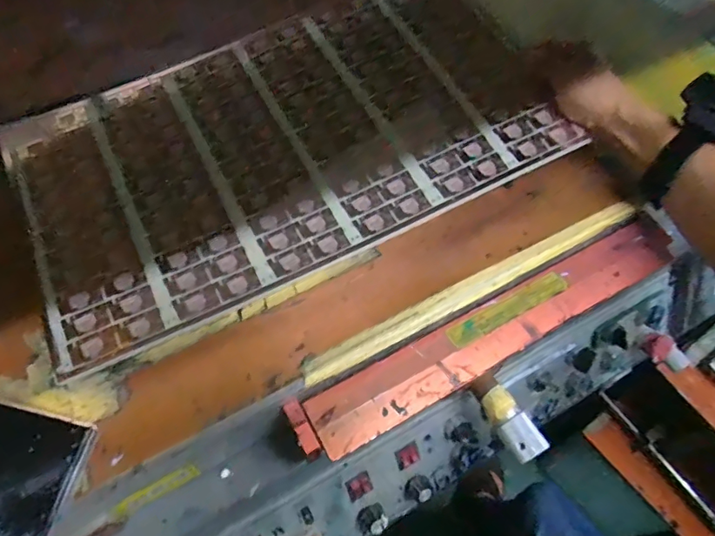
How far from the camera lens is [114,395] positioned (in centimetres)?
37.3

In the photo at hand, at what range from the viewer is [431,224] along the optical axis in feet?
1.490

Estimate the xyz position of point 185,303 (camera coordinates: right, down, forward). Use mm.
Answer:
(-143, 29, 415)

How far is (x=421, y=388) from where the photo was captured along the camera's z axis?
40.0cm

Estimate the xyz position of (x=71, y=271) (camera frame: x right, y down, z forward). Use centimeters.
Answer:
(-24.4, 0.3, 42.7)

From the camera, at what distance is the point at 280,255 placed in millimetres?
439

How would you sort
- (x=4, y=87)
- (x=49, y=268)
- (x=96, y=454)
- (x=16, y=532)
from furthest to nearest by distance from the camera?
(x=4, y=87), (x=49, y=268), (x=96, y=454), (x=16, y=532)

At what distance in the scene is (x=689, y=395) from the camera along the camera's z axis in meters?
0.784

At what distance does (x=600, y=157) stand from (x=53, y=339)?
516 millimetres

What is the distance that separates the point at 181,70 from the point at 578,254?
453mm

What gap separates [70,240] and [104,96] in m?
0.183

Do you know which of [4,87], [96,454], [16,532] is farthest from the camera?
[4,87]

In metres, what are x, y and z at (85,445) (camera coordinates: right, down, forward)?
(-0.191, 0.125, 0.352)

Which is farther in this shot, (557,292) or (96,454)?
(557,292)

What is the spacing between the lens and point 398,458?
20.66 inches

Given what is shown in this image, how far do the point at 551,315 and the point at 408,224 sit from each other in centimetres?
14.9

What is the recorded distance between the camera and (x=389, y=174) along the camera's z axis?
1.546ft

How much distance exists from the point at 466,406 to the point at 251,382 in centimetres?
25.9

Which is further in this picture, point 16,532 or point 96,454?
point 96,454

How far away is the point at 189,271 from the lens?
431 millimetres

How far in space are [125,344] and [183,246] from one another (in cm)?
9.6

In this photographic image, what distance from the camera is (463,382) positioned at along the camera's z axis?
408 millimetres

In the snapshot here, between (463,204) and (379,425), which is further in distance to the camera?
(463,204)
